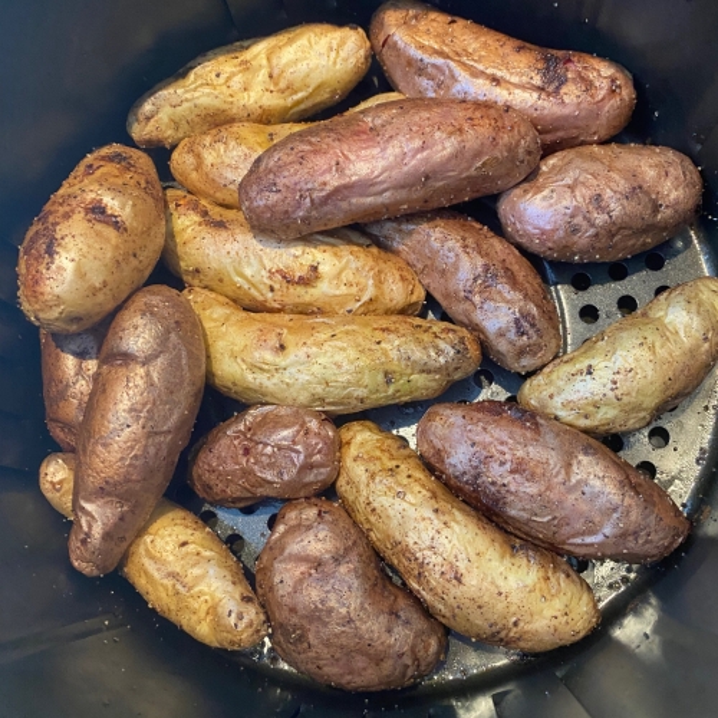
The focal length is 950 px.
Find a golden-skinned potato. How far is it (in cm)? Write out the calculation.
Location: (330, 358)
Endpoints: (207, 346), (477, 366)
Size in the image = sqrt((477 - 207)^2 + (366 - 346)^2) = 271 px
Actual size: about 8.5 cm
Distance from the camera = focal length * actual size / size in the image = 950 * 8.5 / 271 = 29.8 cm
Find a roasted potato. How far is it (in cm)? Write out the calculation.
Location: (387, 165)
Endpoints: (240, 197), (536, 134)
Size in the image = sqrt((536 - 240)^2 + (197 - 134)^2) = 303 px
Actual size: about 9.4 cm
Distance from the camera = focal length * actual size / size in the image = 950 * 9.4 / 303 = 29.5 cm
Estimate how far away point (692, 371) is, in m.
0.301
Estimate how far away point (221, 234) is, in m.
0.308
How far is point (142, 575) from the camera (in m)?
0.297
